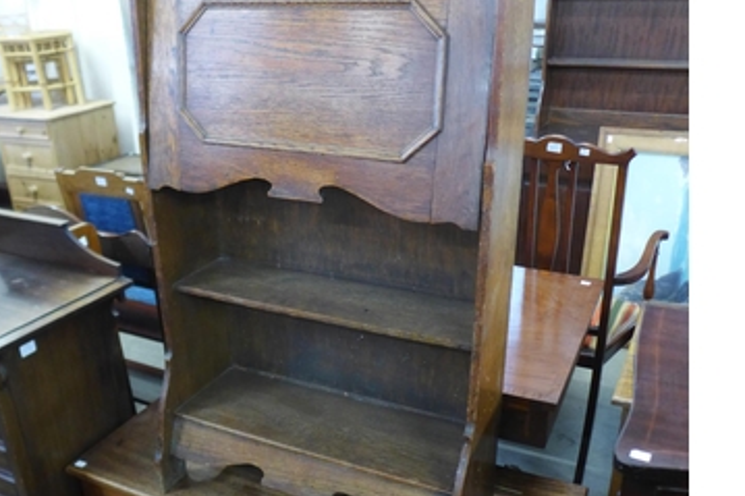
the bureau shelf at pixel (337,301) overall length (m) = 0.54
